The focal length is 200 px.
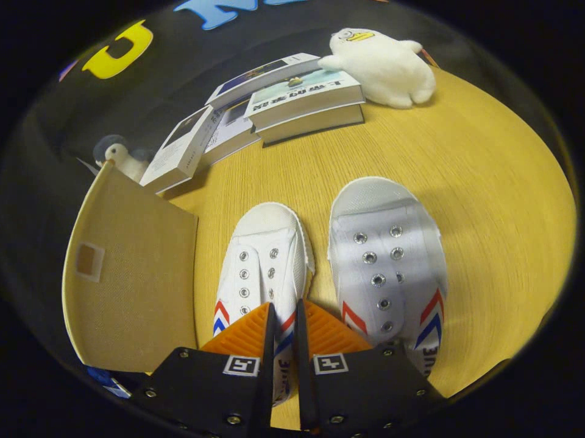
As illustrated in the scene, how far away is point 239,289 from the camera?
14.9 centimetres

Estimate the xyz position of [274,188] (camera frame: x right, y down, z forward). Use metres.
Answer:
(-0.023, -0.045, 0.256)

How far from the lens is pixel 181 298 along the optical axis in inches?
8.22

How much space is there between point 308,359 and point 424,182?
20.6 centimetres

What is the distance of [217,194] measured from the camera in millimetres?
305

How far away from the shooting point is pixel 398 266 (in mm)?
112

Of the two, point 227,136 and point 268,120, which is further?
point 227,136

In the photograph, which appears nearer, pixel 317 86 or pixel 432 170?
pixel 432 170

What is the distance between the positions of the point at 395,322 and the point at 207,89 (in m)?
0.80

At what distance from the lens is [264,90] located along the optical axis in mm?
281

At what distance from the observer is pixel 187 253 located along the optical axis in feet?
0.82

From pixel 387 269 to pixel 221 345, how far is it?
0.11 m

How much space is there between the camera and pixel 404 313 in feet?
0.32

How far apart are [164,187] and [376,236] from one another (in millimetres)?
368

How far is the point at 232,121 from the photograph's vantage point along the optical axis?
359 millimetres

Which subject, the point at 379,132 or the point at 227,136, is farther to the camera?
the point at 227,136

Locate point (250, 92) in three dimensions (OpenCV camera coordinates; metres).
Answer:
(-0.075, -0.275, 0.297)

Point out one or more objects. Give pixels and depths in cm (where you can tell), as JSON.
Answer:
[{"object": "wooden table", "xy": [500, 200]}, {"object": "white plush duck", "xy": [384, 64]}, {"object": "storage box", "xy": [134, 273], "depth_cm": 15.5}]
